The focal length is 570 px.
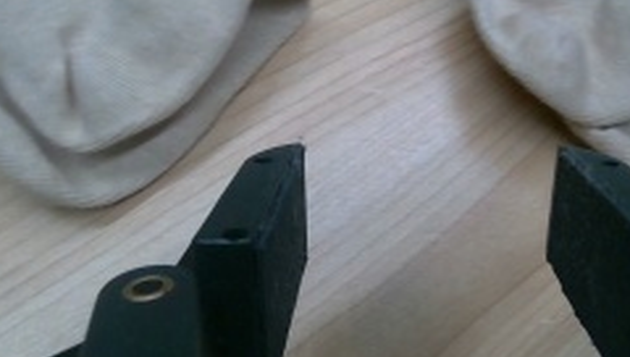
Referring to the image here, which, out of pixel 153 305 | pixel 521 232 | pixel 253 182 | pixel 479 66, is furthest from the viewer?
pixel 479 66

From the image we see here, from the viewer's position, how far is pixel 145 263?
13.5 cm

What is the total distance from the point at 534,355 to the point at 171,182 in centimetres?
9.4

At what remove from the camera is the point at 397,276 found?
13.1cm

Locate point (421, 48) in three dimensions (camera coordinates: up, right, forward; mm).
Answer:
(38, 31, 162)

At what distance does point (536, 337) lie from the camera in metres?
0.12

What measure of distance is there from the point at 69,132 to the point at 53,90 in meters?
0.01

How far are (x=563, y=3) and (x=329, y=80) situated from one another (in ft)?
0.22

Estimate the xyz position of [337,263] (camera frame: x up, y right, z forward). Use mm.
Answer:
(-20, 6, 133)

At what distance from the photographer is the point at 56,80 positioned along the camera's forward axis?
13.5 centimetres

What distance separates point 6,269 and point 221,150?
0.179ft

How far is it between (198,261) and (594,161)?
0.205ft

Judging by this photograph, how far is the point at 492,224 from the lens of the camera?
13.6 cm

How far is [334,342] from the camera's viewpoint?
124mm

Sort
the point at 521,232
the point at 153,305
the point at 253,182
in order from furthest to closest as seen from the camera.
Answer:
the point at 521,232 > the point at 253,182 > the point at 153,305

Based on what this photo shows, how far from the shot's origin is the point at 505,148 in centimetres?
14.6

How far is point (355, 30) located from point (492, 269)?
0.261 feet

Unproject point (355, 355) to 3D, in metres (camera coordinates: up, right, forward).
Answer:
(-0.038, 0.009, 0.123)

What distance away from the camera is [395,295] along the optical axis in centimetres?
12.8

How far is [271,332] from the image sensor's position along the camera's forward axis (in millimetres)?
79

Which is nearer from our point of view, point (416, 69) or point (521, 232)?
point (521, 232)

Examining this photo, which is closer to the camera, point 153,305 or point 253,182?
point 153,305
